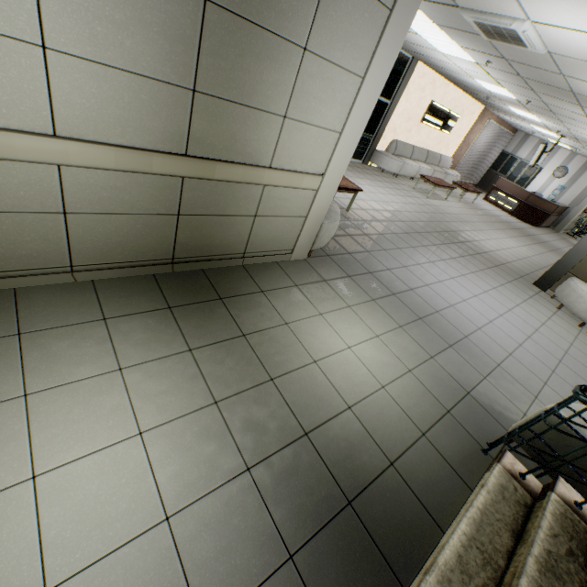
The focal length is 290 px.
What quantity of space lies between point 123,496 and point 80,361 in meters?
0.94

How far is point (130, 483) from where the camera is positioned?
5.31 ft

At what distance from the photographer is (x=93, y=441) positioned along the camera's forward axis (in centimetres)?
170

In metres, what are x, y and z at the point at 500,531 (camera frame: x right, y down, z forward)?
(1.38, 1.59, 1.96)

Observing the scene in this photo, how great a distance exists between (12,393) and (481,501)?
3.14 metres

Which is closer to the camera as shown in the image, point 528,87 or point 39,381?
point 39,381

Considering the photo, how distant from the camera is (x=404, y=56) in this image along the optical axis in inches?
351

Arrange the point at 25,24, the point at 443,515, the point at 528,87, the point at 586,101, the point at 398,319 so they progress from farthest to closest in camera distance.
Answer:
the point at 528,87 → the point at 586,101 → the point at 398,319 → the point at 443,515 → the point at 25,24

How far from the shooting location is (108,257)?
2537 millimetres

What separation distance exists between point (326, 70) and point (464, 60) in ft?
21.1

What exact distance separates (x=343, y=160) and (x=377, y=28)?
1.10m

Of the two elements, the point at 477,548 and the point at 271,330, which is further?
the point at 271,330

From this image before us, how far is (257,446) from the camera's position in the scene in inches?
78.7

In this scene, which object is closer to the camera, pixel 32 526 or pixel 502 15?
pixel 32 526

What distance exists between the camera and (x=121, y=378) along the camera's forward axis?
2.03 m

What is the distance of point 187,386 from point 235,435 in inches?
19.5

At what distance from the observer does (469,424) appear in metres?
2.84

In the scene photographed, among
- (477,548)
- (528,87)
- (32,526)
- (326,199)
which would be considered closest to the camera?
(32,526)

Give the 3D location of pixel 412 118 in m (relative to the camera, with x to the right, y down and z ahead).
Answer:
(4.38, -6.44, 10.81)

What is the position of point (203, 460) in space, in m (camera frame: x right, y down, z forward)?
(-0.56, 1.04, 1.82)

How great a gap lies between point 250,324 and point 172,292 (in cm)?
80

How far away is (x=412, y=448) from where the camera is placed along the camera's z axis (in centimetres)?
242

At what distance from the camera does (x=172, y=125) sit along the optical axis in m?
2.13
